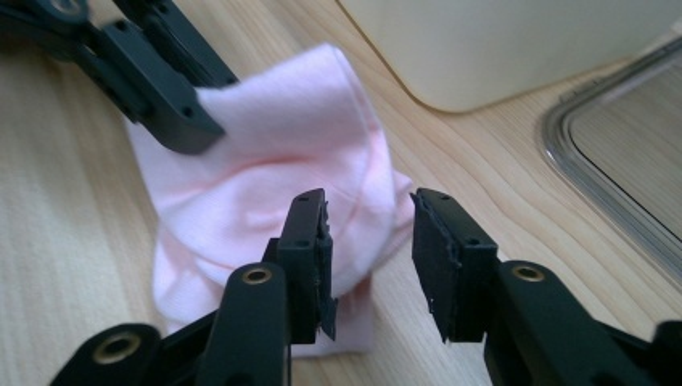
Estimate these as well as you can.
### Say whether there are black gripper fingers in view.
Yes, black gripper fingers are in view.

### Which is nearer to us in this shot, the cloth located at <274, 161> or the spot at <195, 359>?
the spot at <195, 359>

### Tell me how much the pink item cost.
I can't tell its price from the photo.

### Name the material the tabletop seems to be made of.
Light wood or wood-look laminate

